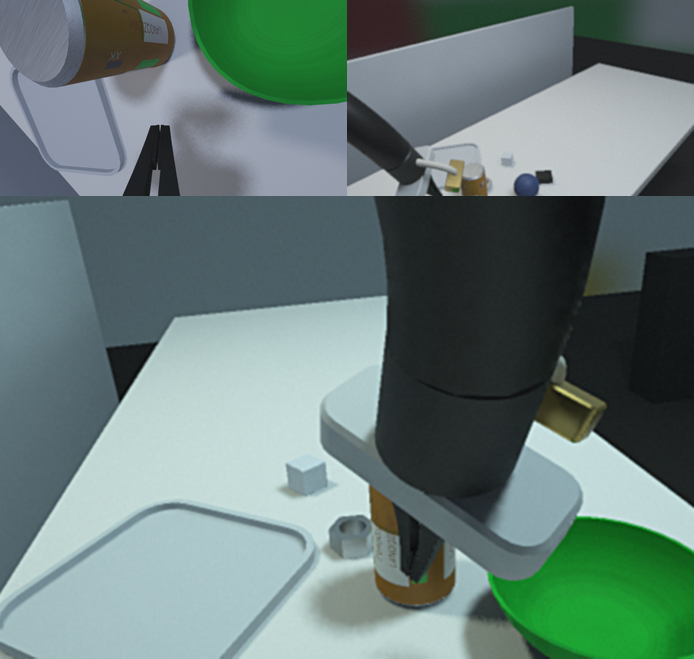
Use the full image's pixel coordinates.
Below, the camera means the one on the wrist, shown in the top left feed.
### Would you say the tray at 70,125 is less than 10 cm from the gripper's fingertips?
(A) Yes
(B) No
(B)

